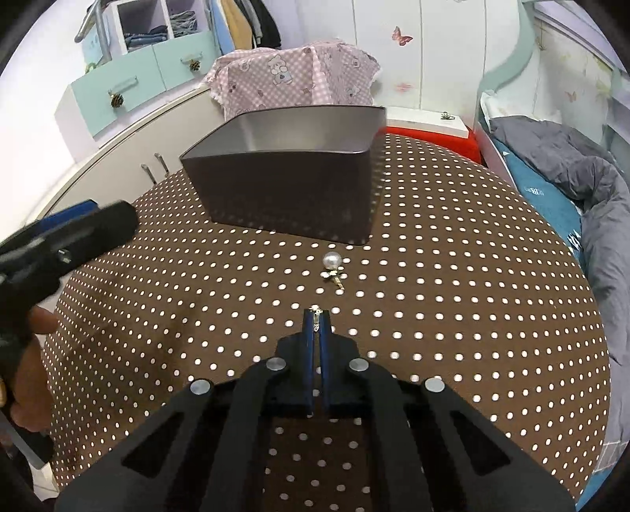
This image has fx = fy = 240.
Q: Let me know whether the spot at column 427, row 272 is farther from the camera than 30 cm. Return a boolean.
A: False
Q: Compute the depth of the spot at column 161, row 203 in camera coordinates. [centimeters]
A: 24.5
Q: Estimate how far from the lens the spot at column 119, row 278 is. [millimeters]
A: 177
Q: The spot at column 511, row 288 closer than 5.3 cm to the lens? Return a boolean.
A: False
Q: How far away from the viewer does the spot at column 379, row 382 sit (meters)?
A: 0.067
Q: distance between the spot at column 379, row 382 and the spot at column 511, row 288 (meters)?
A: 0.123
